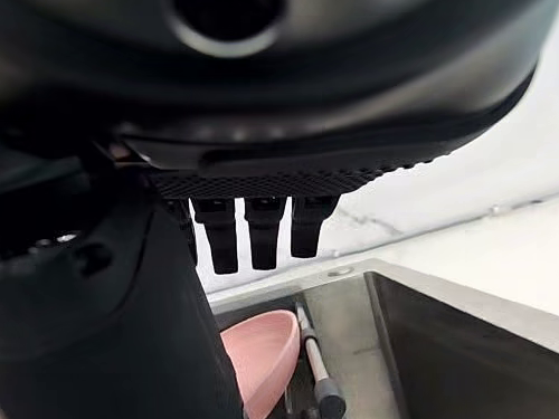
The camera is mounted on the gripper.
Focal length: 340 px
* **the surface at <536, 107>–the surface at <378, 134> distance:** 0.509 metres
* **depth diff the surface at <513, 151> - the surface at <216, 333>:** 0.390 metres
* **viewer distance to the surface at <523, 11>:** 0.052 metres
* **the surface at <152, 416> vs the surface at <536, 107> farther:** the surface at <536, 107>
* **the surface at <378, 134> depth from viewpoint:** 0.063 metres
* **depth of the surface at <48, 264>:** 0.046 metres
